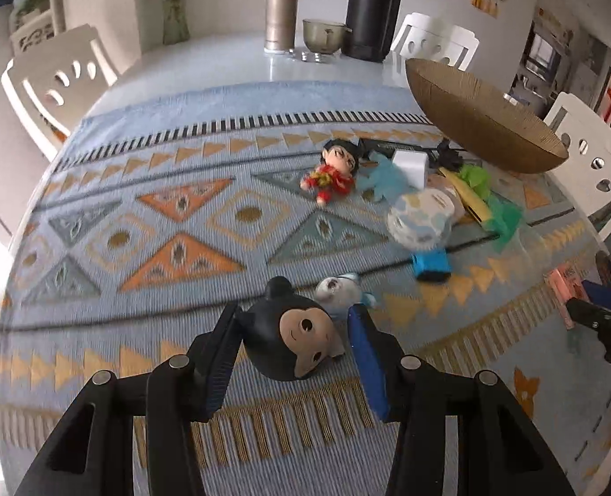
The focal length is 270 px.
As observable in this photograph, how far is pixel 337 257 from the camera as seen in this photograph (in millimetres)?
172

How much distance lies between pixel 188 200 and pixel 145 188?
0.046m

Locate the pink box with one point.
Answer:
[562,290]

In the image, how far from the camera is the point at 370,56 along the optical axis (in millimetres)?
501

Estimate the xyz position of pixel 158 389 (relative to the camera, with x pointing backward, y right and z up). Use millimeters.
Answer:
(-60, -41, -40)

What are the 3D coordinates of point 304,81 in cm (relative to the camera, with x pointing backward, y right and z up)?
(-34.9, 0.1, 24.6)

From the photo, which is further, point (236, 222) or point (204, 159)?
point (204, 159)

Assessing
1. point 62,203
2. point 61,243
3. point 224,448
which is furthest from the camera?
point 62,203

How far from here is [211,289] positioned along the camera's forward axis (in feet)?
0.491

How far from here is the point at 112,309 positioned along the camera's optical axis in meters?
0.131

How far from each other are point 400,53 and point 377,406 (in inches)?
42.00

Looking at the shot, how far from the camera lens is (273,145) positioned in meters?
0.241

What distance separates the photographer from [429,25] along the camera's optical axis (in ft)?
1.968

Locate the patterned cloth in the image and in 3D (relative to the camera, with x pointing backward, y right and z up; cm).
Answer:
[190, 219], at (-17.9, -8.1, 2.0)

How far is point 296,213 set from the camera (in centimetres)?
19.2

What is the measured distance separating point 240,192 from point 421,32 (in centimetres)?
94.0

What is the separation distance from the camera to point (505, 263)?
0.601ft

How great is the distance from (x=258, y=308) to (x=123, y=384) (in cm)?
6.4
